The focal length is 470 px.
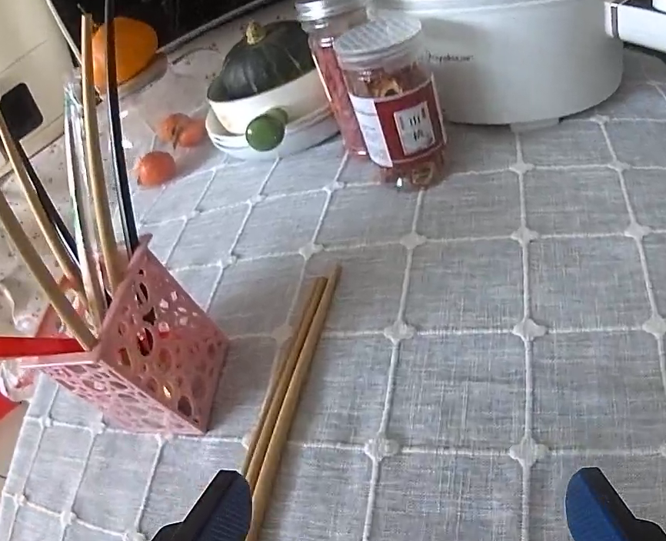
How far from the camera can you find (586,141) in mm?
314

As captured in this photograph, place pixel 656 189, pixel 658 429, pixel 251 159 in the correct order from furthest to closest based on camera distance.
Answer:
1. pixel 251 159
2. pixel 656 189
3. pixel 658 429

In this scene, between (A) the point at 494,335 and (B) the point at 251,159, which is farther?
(B) the point at 251,159

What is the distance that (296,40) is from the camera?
39.8 cm

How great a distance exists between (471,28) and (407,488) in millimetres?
289

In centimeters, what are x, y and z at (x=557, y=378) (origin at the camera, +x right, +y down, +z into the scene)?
(10.8, 5.0, 20.6)

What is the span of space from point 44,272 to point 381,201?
0.782ft

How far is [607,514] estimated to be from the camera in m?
0.078

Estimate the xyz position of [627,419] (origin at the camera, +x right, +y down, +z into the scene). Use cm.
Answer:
(13.3, 6.5, 17.7)

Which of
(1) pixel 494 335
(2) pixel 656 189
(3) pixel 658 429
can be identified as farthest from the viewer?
(2) pixel 656 189

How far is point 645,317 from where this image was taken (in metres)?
0.207

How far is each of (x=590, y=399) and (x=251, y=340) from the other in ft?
0.657

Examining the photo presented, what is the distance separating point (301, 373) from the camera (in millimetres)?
258

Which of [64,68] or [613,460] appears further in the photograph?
[64,68]

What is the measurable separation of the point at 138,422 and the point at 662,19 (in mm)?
433

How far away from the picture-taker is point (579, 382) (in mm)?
200

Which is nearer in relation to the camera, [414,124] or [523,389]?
[523,389]

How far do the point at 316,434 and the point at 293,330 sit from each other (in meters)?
0.072

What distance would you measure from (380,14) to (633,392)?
292mm

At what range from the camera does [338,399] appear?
0.801ft

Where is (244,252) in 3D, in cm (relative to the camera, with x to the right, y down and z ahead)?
(-6.7, -1.5, 35.7)

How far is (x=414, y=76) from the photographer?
0.279 metres

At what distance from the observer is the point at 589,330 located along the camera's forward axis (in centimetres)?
21.6
